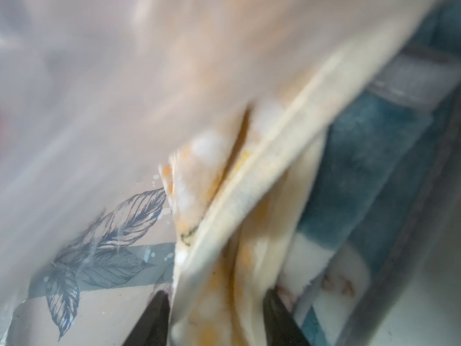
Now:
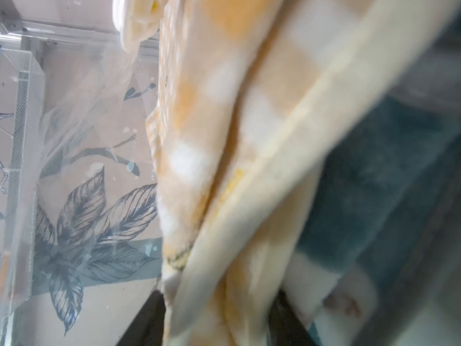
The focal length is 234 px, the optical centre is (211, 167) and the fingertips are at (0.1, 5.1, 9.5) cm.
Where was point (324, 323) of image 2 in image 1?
[322, 304]
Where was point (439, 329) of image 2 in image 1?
[425, 309]
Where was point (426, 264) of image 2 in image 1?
[410, 244]
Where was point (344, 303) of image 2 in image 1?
[340, 284]
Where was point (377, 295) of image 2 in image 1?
[369, 274]
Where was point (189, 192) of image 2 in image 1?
[206, 170]
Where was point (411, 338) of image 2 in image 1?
[399, 317]
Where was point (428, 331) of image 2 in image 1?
[415, 312]
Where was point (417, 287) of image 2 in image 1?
[403, 265]
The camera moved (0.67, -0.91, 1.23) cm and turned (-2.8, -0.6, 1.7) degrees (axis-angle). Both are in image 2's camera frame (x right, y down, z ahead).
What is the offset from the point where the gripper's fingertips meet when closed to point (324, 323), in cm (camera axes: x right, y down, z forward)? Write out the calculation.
Same point in image 1: (322, 304)
Lens distortion: small
With the camera's turn undone = (322, 304) rotated by (2.8, 0.6, -1.7) degrees = (326, 286)
Shift in y = 286 - 323 = -37 px
Pixels from centre = 286 - 167 = 119 px
Depth = (focal length * move down - pixels from centre * move ahead) / shift = (234 * (-0.91) - 119 * 1.23) / (-37) = (-212.94 - 146.37) / (-37) = -359.31 / (-37) = 9.7 cm
Right of the camera: about 4.7 cm
Down from the camera: about 6.1 cm
From the fingertips = (right, down, depth) - fingertips = (4.7, 6.1, 9.7) - (0.1, 5.1, 9.5) = (4.6, 1.0, 0.2) cm
Between the fingers? maybe
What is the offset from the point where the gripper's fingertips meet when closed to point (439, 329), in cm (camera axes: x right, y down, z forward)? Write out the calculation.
Same point in image 1: (425, 309)
Lens distortion: small
With the camera's turn undone = (425, 309) rotated by (2.8, 0.6, -1.7) degrees = (428, 289)
Shift in y = 289 - 329 = -40 px
Pixels from centre = 289 - 167 = 122 px
Depth = (focal length * move down - pixels from centre * move ahead) / shift = (234 * (-0.91) - 122 * 1.23) / (-40) = (-212.94 - 150.06) / (-40) = -363 / (-40) = 9.1 cm
Right of the camera: about 8.9 cm
Down from the camera: about 5.9 cm
From the fingertips = (right, down, depth) - fingertips = (8.9, 5.9, 9.1) - (0.1, 5.1, 9.5) = (8.8, 0.8, -0.4) cm
Between the fingers? no
